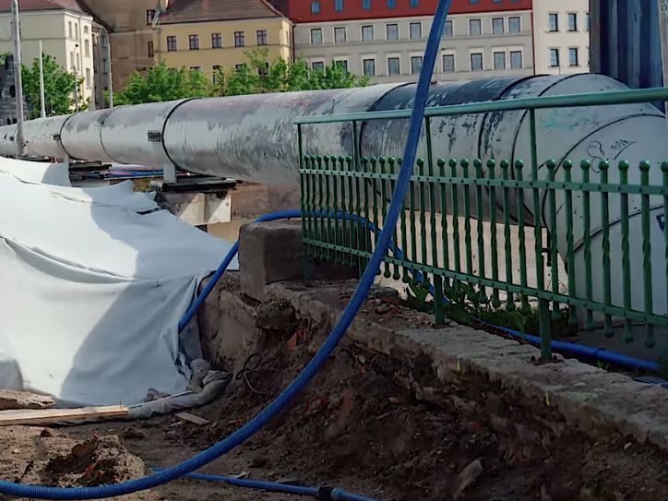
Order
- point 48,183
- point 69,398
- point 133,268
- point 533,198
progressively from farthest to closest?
point 48,183 > point 133,268 > point 69,398 > point 533,198

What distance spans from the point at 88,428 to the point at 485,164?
3.31 m

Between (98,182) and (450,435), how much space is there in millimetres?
14610

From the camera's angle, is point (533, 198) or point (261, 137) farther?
point (261, 137)

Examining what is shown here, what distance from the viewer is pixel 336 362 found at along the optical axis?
19.6ft

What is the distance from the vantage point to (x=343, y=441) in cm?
540

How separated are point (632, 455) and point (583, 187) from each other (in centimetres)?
101

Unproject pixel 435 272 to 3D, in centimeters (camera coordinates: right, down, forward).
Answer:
(47, 10, 539)

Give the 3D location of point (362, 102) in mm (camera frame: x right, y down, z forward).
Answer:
(224, -1179, 9219)

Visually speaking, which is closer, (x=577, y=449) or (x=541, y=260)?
(x=577, y=449)

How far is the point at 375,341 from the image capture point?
218 inches

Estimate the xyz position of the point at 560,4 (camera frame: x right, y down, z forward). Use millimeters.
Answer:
(13656, -14887, 70297)

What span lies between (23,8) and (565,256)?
237 ft

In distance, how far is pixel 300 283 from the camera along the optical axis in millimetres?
7059

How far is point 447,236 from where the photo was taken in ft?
17.7

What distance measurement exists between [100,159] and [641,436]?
1677cm

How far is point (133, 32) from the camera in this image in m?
78.6

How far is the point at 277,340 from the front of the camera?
23.2 feet

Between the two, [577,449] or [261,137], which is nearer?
[577,449]

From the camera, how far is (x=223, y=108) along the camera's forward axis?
12639mm

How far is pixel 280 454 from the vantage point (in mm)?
5731

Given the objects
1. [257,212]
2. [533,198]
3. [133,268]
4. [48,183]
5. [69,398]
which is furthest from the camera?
[257,212]

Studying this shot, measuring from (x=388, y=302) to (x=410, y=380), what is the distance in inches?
37.1
